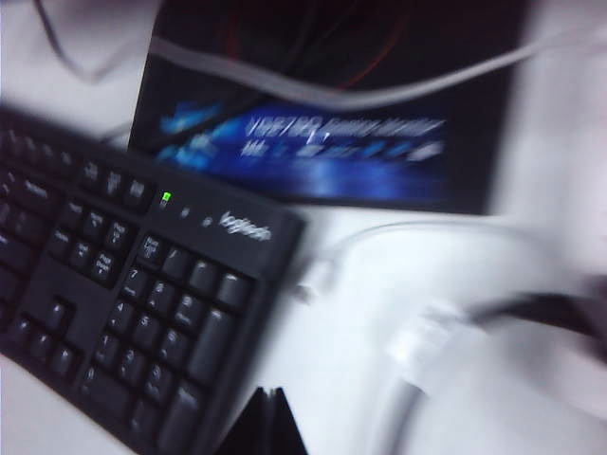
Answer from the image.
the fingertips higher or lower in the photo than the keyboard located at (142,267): Lower.
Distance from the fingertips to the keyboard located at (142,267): 6 in.
